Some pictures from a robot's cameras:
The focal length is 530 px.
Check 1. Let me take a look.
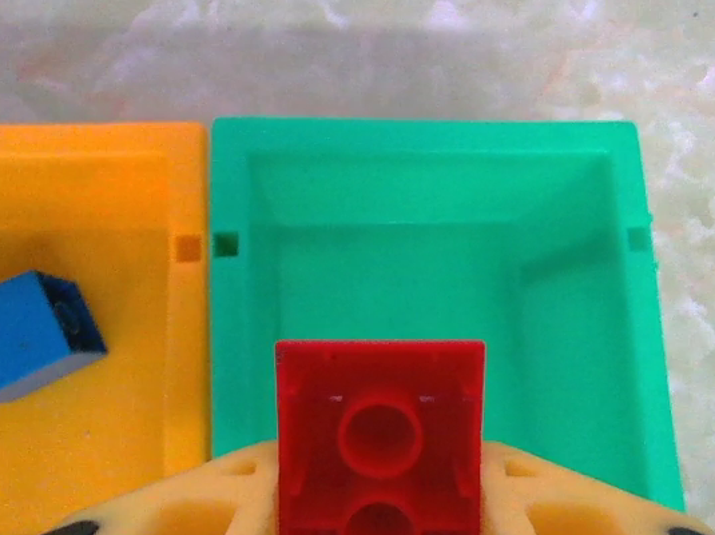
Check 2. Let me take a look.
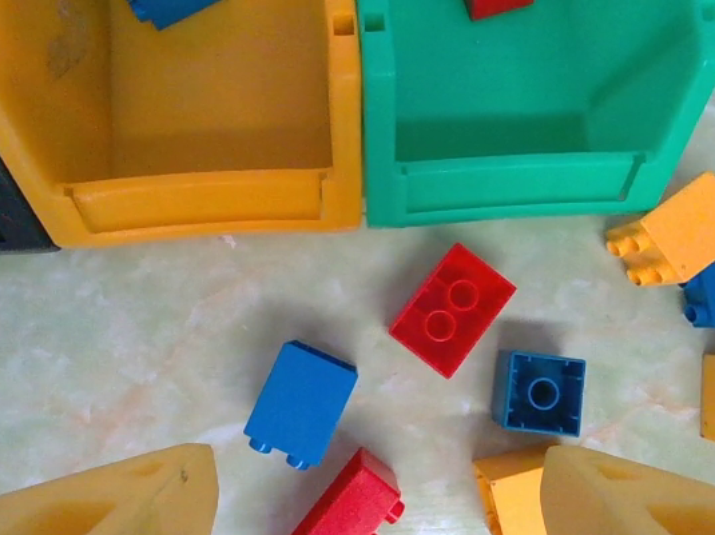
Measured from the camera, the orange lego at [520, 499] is 20.0 cm away.
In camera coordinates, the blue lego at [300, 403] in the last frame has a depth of 20.2 cm.
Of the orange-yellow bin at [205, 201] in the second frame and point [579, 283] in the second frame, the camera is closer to the orange-yellow bin at [205, 201] in the second frame.
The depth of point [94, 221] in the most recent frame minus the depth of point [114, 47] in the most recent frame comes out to -4.3 cm.
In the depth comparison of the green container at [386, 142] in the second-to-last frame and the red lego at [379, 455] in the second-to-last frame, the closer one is the red lego.
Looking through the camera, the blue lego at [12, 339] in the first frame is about 17.1 cm away.
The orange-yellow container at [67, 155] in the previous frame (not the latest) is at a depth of 13.8 cm.
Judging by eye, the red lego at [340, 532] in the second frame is 19.8 cm from the camera.
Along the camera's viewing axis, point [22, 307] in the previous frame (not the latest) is 17.3 cm out.
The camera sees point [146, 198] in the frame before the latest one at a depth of 17.0 cm.
